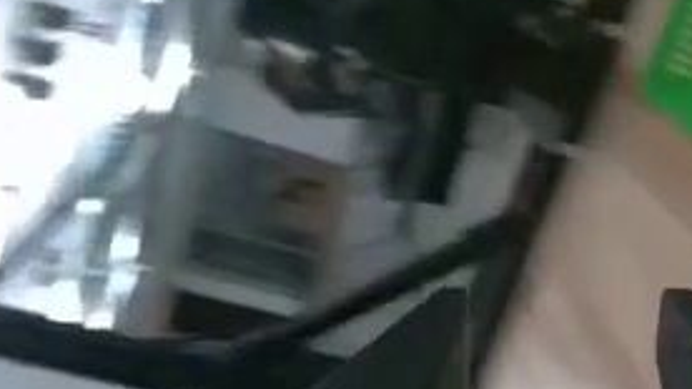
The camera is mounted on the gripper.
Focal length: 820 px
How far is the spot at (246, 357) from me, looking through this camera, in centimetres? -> 75.1 centimeters.
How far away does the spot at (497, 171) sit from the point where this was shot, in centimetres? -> 85.5 centimeters.
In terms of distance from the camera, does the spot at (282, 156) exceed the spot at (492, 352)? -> Yes.
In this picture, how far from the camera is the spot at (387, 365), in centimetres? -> 8.1 centimeters.
